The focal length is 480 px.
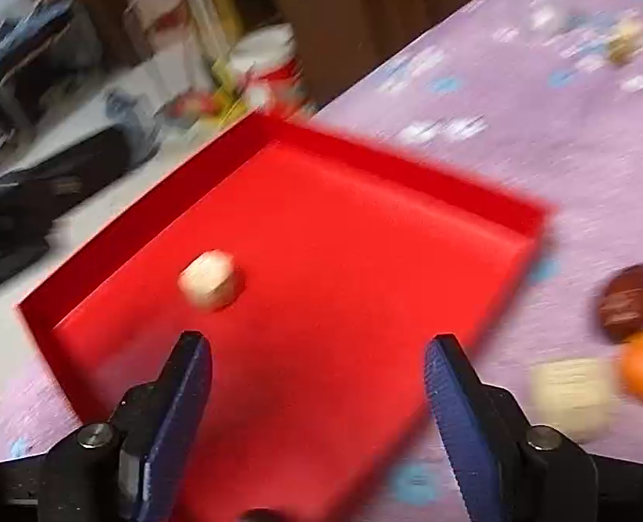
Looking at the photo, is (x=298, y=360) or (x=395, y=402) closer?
(x=395, y=402)

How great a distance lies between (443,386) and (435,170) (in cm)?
18.7

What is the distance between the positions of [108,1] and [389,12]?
269.0 centimetres

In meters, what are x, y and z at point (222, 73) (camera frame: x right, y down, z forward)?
(-0.470, -0.881, 2.106)

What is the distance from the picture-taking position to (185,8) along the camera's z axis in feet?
6.47

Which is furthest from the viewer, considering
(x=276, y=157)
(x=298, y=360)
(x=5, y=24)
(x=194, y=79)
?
(x=5, y=24)

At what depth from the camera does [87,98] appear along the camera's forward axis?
123.47 inches

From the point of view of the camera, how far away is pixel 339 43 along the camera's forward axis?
61.86 inches

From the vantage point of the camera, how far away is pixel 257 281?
27.8cm

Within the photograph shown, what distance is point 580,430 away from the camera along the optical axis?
0.16 meters

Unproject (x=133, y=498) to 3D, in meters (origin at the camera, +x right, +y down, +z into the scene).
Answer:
(-0.030, 0.039, 0.067)

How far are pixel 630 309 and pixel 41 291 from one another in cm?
33.4

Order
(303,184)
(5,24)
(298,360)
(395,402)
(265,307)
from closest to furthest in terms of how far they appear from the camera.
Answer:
(395,402), (298,360), (265,307), (303,184), (5,24)

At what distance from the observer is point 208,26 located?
1949 mm

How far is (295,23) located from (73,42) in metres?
2.75

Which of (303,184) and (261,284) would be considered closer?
(261,284)

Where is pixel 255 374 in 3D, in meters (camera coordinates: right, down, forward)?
(-0.033, 0.058, 0.236)

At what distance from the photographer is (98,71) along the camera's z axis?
3469mm

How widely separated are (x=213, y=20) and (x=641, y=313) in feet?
7.13

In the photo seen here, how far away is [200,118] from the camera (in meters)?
2.21

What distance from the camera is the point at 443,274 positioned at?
0.819 feet

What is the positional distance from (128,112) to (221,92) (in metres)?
0.48

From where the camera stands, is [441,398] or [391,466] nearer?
[441,398]
